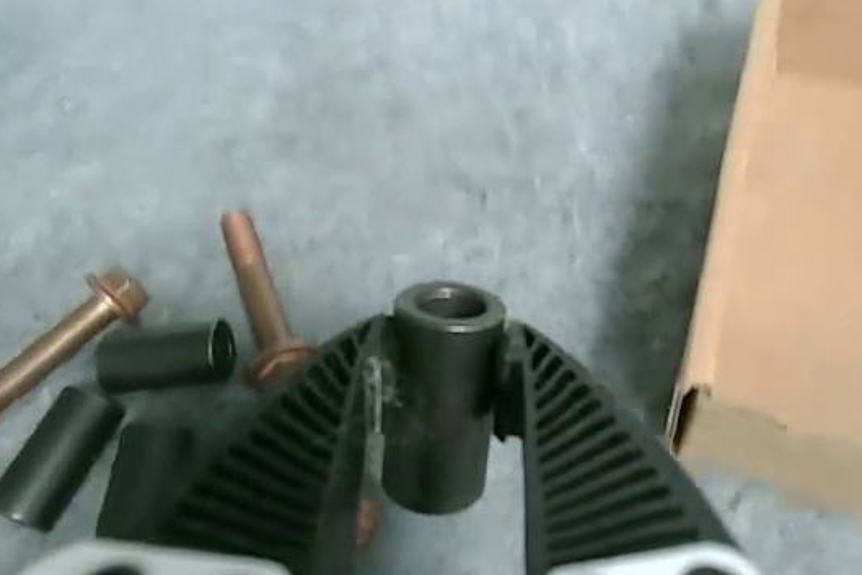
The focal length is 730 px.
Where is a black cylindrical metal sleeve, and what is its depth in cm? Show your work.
Position in the image: (437, 417)
Endpoints: (422, 511), (453, 282)
Size in pixels = √((453 - 422)² + (511 - 282)²) = 231 px
True size ≈ 4.0 cm
Distance = focal length × true size / size in pixels = 730 × 4.0 / 231 = 12.6 cm
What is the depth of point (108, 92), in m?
0.298
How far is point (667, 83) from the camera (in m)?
0.269
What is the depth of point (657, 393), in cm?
19.5
